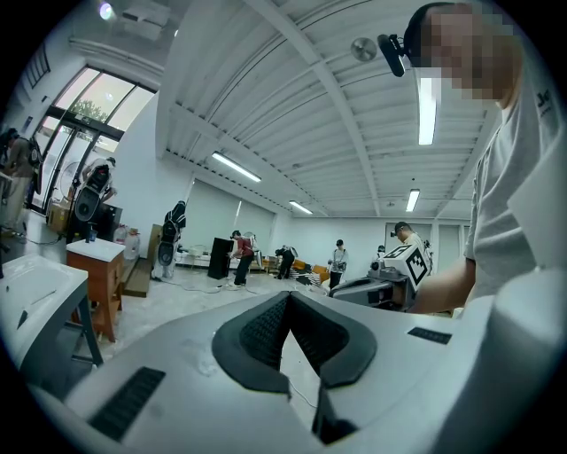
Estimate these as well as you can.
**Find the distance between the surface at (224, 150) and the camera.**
2.526 metres

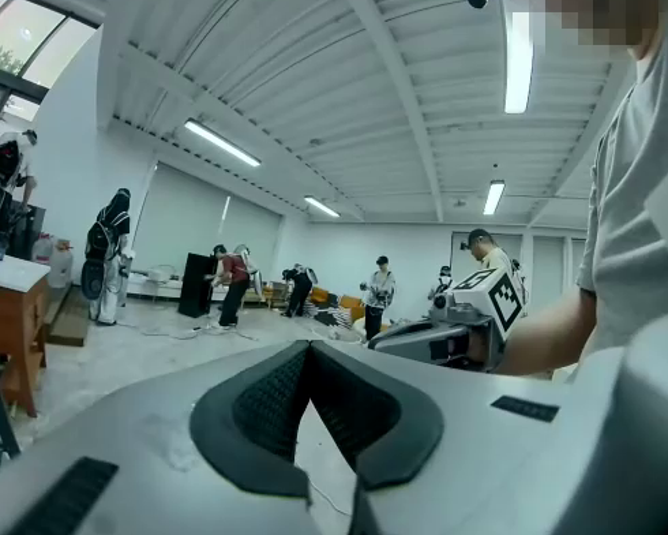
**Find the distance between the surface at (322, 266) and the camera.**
5.505 metres

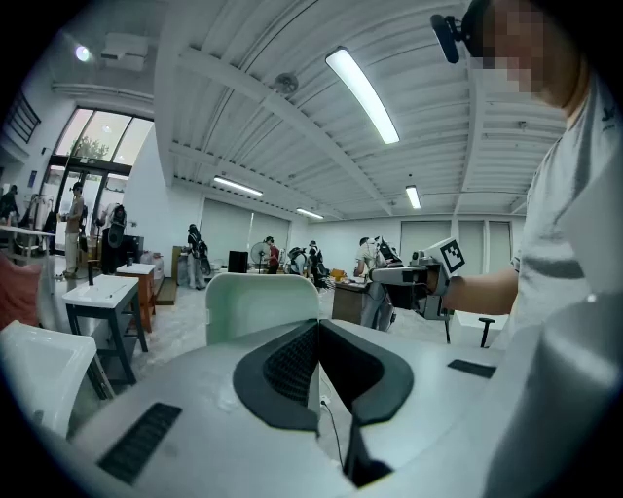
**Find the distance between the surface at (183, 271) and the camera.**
3.065 metres

